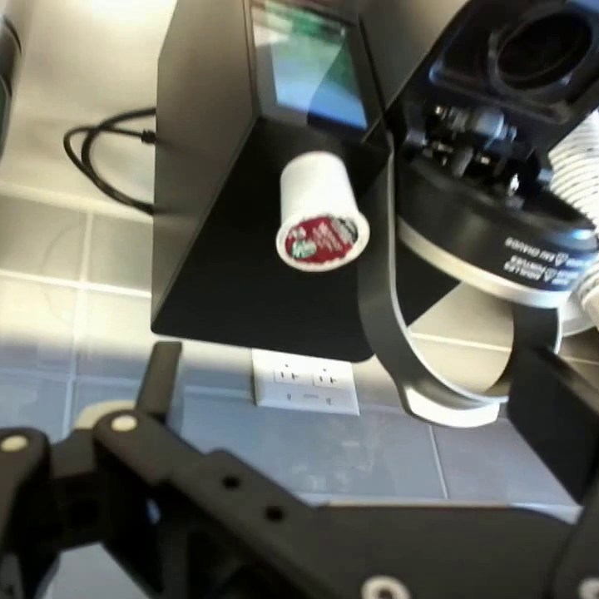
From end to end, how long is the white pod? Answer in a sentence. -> The longest measurement of the white pod is around 64 mm.
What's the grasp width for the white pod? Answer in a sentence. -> The width of the white pod is 41 mm.
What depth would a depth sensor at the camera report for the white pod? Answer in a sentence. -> Measured from the camera, the white pod is 292 mm away.
